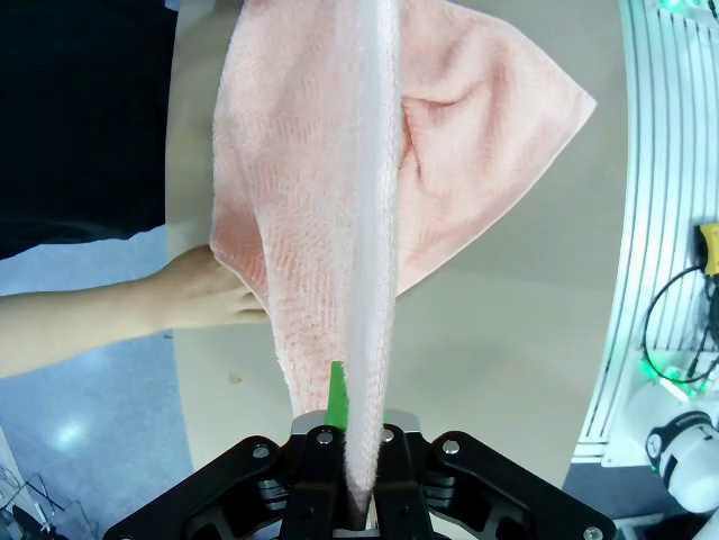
the point at (52, 325) distance from viewpoint (meters) ... 0.343
camera range to the point at (276, 18) (meters) ... 0.417
the point at (154, 264) or the point at (189, 378) farther away ... point at (154, 264)
the point at (107, 266) or the point at (210, 65) farther away ... point at (107, 266)
the point at (154, 264) to the point at (107, 266) dist (meters) ... 0.297
